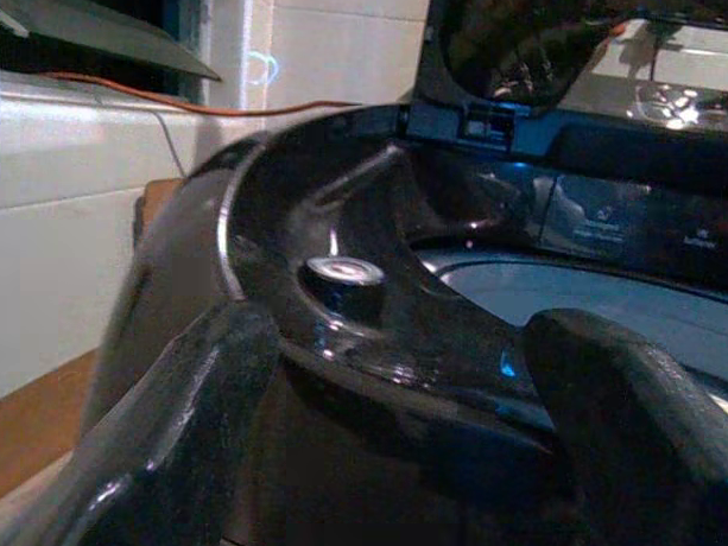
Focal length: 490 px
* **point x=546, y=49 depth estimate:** 17.9in.
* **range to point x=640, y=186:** 19.7in.
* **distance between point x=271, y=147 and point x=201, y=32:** 35.2in.
